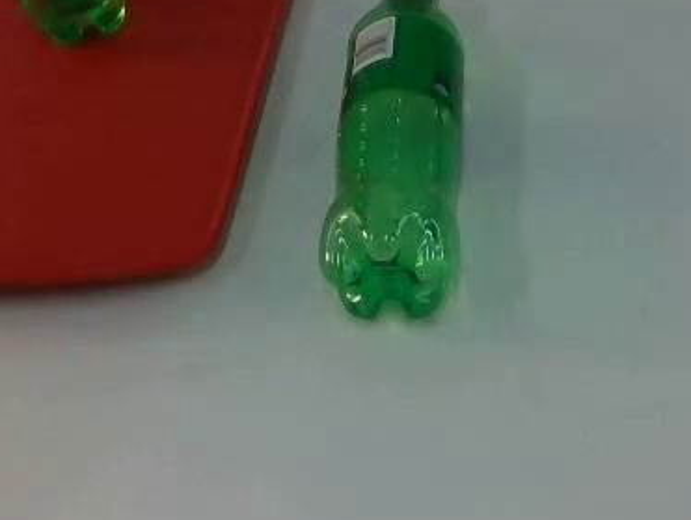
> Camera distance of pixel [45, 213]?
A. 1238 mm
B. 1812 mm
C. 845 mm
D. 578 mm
D.
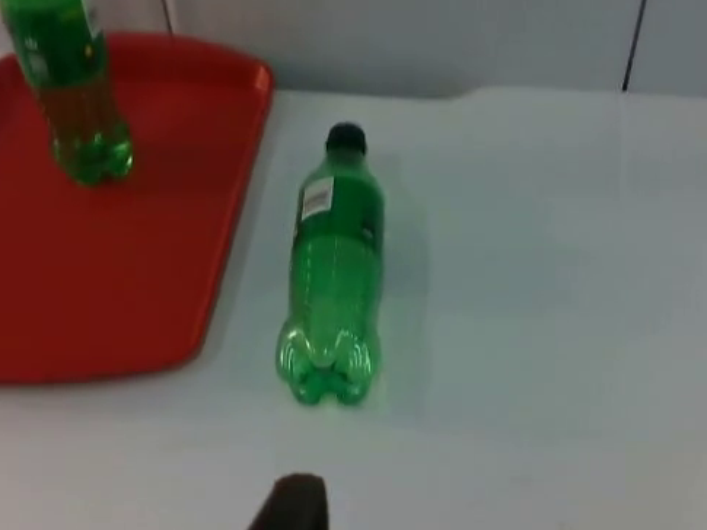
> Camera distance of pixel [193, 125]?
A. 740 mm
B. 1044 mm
A.
